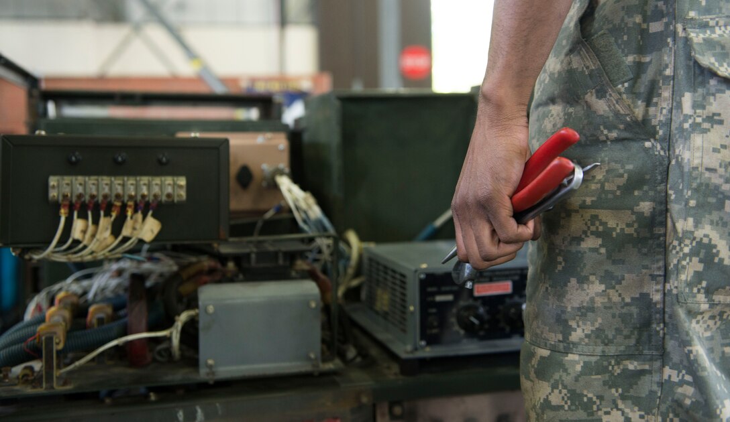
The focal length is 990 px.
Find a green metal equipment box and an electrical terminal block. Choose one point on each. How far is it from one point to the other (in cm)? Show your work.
Green metal equipment box: at (386, 158), depth: about 202.5 cm
Electrical terminal block: at (117, 189), depth: about 145.3 cm
Offset across the image: about 41.3 cm
Depth offset = 202.5 - 145.3 = 57.2 cm
Distance = sqrt(offset across the image^2 + depth offset^2) = sqrt(41.3^2 + 57.2^2) = 70.6 cm
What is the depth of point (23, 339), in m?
1.545
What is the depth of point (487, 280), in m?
1.638
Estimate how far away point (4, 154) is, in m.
1.402
